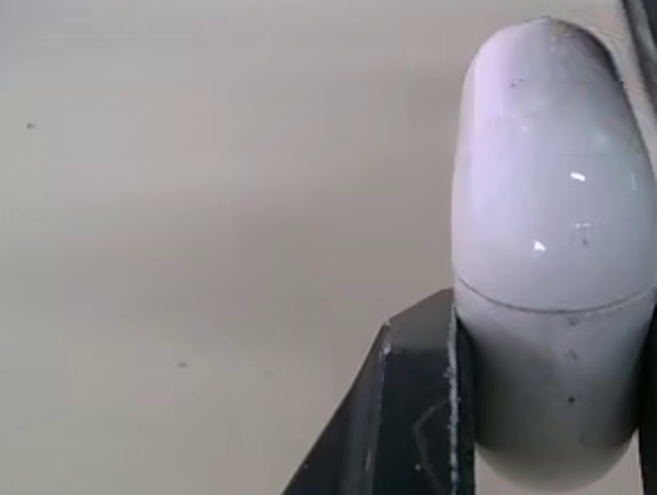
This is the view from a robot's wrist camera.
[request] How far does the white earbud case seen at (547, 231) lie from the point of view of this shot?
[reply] 7.5 centimetres.
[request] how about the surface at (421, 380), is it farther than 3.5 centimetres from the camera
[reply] Yes.
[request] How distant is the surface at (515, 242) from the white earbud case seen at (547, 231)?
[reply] 0.3 centimetres.
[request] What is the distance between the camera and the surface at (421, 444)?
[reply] 6.6 centimetres.
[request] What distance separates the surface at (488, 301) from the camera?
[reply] 7.7 centimetres.
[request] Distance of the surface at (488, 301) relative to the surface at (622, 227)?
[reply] 1.3 centimetres.
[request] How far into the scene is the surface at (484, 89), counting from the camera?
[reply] 8.9 centimetres.
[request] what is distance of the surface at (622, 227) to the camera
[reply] 7.5 centimetres.
